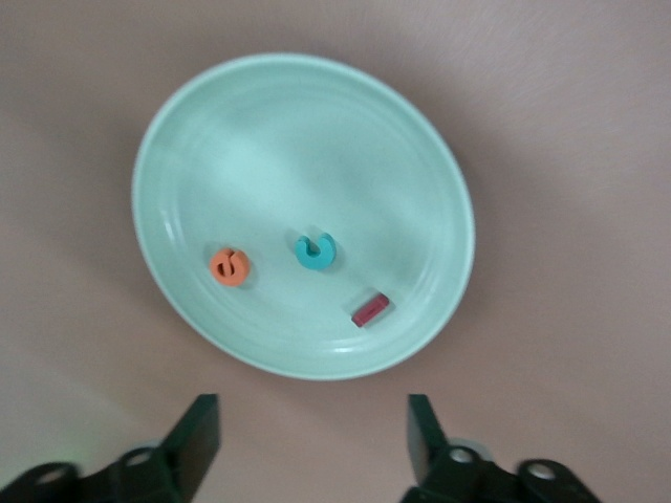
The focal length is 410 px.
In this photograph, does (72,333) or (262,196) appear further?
(72,333)

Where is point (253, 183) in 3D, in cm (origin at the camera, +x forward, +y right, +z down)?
(24.2, -5.1, -4.3)

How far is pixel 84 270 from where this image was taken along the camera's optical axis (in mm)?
300

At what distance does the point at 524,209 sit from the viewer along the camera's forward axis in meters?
0.225

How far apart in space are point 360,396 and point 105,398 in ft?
0.767

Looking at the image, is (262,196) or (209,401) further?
(262,196)

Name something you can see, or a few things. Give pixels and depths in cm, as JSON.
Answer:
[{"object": "green plate", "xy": [419, 168], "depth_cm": 21.7}]

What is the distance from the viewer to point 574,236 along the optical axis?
0.744 ft

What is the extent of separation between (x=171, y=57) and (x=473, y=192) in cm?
18.3

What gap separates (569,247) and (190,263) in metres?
0.232

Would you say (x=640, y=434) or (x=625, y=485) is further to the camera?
(x=625, y=485)

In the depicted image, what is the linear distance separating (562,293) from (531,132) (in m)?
0.100

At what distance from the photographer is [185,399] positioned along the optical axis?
343 millimetres

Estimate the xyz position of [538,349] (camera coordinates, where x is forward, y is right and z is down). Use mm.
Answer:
(263, 130, 61)

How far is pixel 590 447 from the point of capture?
0.956 ft

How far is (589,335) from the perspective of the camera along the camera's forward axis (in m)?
0.252

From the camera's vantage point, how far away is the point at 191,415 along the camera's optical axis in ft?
0.447

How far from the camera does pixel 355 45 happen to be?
0.203 m
